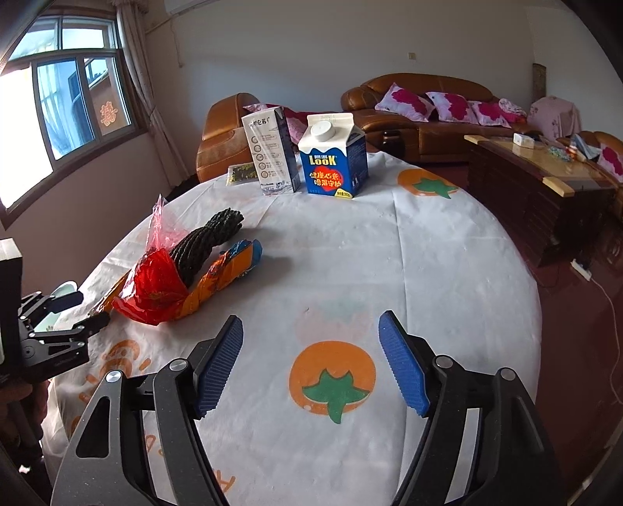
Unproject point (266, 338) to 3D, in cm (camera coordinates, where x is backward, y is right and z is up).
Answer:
(-16.7, -3.0, -6.1)

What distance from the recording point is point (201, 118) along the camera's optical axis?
2159 millimetres

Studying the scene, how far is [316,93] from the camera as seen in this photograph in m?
2.17

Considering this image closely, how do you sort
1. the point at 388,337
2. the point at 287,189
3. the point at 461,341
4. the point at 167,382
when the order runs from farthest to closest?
the point at 287,189 > the point at 461,341 > the point at 388,337 > the point at 167,382

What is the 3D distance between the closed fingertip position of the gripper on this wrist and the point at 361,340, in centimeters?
4.5

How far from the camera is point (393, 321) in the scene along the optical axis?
0.10m

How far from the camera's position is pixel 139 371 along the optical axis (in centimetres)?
15.1

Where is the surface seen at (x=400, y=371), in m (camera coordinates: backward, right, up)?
(-0.084, 0.037, -0.047)

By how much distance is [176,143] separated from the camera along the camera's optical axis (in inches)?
88.24

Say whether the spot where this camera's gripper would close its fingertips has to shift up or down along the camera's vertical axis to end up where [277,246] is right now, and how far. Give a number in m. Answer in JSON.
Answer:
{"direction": "up", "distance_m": 0.045}

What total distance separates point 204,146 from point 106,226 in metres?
1.01

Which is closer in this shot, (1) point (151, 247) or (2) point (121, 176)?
(1) point (151, 247)

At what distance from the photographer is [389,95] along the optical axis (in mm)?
1794

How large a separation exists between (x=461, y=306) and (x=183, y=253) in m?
0.26

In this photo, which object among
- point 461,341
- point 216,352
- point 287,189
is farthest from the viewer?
point 287,189

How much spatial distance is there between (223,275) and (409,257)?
0.17 m

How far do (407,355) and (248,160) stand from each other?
124.9 centimetres

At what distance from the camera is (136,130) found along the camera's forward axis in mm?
1689

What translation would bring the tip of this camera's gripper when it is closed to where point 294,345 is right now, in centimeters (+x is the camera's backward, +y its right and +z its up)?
(-3.0, -1.1, -2.6)

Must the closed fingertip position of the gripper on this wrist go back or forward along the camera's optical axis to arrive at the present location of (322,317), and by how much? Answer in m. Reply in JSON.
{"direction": "forward", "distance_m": 0.044}

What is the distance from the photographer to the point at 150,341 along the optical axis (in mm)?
178

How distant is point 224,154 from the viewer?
3.689 ft

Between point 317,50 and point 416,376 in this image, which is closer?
point 416,376

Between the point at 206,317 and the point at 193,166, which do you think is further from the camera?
the point at 193,166

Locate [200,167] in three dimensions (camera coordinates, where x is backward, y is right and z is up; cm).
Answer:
(-112.8, -57.1, 46.7)

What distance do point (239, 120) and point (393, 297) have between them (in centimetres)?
142.4

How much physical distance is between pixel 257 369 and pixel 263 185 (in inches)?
11.27
